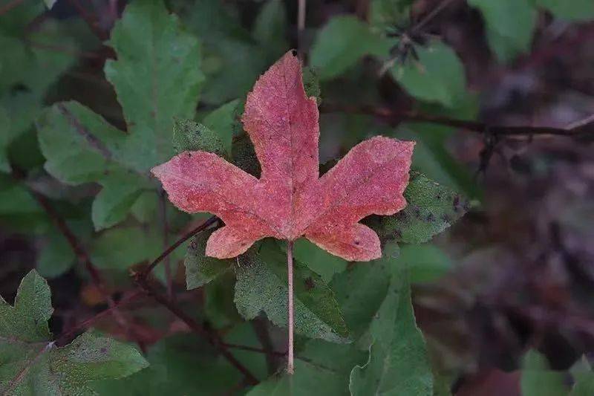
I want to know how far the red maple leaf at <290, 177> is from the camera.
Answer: about 26.8 cm
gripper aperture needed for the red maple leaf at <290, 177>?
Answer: about 7.6 cm
